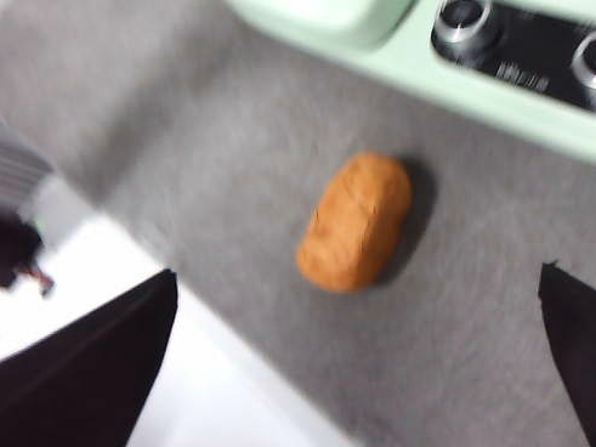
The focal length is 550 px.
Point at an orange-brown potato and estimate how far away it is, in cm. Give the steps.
Position in the image: (352, 233)
Edges: (329, 289), (384, 157)
Size in pixels = √((384 - 329)² + (289 - 157)²) = 143 px
Actual size ≈ 8.9 cm
Depth = focal length × actual size / size in pixels = 550 × 8.9 / 143 = 34.2 cm
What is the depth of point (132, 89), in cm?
55.1
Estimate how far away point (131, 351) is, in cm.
10.2
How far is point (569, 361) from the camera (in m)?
0.107
